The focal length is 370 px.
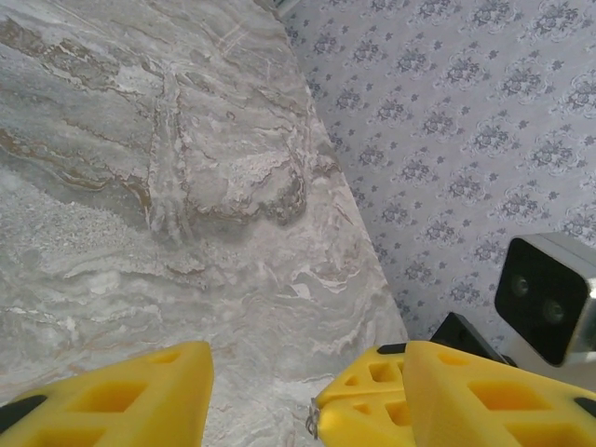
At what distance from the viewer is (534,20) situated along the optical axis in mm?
517

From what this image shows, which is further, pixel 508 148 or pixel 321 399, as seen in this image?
pixel 508 148

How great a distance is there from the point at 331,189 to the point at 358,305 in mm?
187

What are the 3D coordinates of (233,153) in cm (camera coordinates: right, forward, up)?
(-8.3, 43.6, 8.5)

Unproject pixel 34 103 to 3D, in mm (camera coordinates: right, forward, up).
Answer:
(-206, 278, 92)

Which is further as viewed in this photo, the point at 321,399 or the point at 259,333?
the point at 259,333

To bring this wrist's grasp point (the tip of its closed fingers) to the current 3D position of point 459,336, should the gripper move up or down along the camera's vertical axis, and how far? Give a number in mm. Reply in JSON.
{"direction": "down", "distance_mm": 23}

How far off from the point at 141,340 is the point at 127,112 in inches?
8.17

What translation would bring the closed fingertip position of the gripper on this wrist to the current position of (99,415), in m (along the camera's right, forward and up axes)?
(-0.034, -0.035, 0.004)

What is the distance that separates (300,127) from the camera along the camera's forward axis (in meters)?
0.578

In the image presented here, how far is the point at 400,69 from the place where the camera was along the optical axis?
629 millimetres

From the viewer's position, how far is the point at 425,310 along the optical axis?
68.5cm

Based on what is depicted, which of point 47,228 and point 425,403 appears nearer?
point 425,403

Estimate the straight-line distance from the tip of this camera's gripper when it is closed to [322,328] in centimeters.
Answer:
38.0

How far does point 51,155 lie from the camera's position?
0.275 meters

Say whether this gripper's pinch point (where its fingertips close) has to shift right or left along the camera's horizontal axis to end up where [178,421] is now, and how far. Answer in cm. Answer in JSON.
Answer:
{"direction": "left", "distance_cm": 2.6}

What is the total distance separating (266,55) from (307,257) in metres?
0.329

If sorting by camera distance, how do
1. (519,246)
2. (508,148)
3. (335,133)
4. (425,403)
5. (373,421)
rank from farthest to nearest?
(335,133) → (508,148) → (519,246) → (373,421) → (425,403)

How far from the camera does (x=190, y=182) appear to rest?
37.2 centimetres

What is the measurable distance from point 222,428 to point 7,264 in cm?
20.7

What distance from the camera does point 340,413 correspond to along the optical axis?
132 millimetres

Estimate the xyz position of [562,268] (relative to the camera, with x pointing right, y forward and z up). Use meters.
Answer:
(0.098, 0.137, -0.017)

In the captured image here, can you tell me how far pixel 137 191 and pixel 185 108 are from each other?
4.97 inches

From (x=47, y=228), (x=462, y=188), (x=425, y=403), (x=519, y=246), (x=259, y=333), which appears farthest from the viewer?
(x=462, y=188)

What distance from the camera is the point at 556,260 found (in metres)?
0.140

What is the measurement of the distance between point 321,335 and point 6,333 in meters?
0.318

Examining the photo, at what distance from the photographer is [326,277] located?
0.501m
